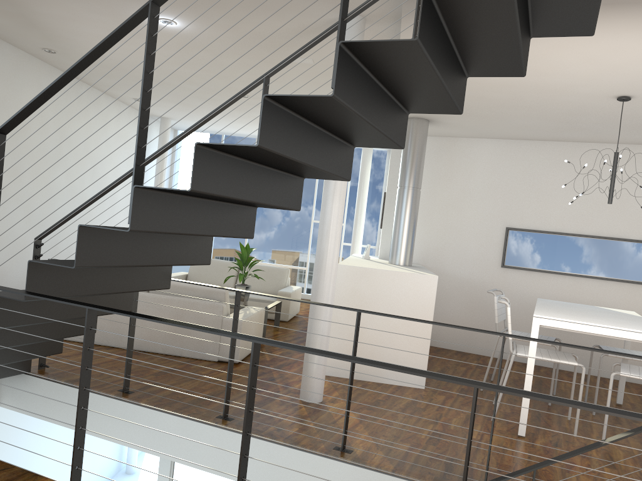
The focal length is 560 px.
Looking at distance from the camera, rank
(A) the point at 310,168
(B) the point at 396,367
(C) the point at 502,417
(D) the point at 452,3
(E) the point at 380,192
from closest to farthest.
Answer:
(B) the point at 396,367 → (D) the point at 452,3 → (A) the point at 310,168 → (C) the point at 502,417 → (E) the point at 380,192

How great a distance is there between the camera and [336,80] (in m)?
1.73

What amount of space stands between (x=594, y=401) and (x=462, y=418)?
57.8 inches

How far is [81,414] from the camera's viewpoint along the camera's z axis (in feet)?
6.71

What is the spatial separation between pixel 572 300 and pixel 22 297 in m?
4.78

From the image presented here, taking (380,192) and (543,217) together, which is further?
(380,192)

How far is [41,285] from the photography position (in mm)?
2280

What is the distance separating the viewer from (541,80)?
3583 mm

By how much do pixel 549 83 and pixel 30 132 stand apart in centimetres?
458

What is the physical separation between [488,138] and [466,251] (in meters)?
1.17

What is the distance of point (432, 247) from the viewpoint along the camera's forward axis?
5863 mm

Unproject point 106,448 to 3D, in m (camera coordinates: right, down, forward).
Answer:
(-2.90, 2.61, 7.51)

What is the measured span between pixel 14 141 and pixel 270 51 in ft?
8.57

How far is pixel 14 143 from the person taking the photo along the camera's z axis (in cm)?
509

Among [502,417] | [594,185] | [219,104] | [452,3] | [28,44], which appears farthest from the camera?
[219,104]

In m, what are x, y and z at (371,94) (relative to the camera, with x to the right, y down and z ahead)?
(0.19, -0.59, 2.05)

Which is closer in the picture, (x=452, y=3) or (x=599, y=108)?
(x=452, y=3)

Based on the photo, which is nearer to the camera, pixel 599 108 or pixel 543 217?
pixel 599 108

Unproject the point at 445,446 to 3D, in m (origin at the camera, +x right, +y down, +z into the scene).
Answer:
(0.67, 1.03, 2.99)

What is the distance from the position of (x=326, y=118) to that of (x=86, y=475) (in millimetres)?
6681

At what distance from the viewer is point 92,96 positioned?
630 centimetres

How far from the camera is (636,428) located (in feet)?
7.20

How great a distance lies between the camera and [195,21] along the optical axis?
3805 mm
